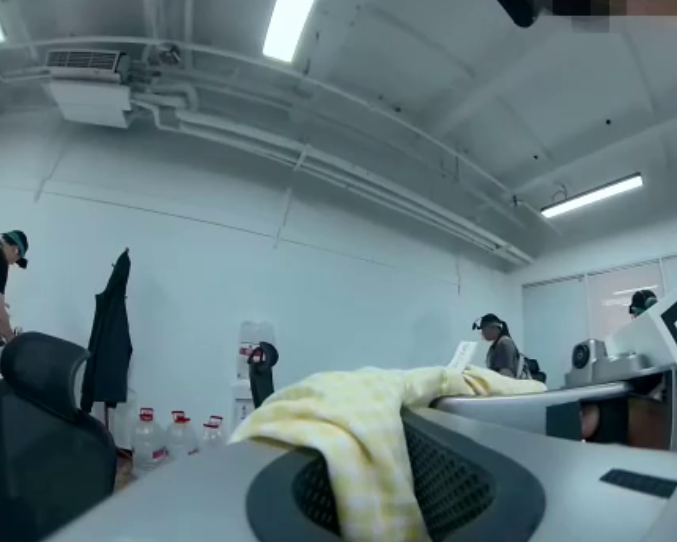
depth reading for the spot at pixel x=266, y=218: 223 cm
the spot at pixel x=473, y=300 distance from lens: 300 cm
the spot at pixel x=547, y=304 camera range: 267 cm
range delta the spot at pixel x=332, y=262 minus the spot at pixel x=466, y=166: -43 cm
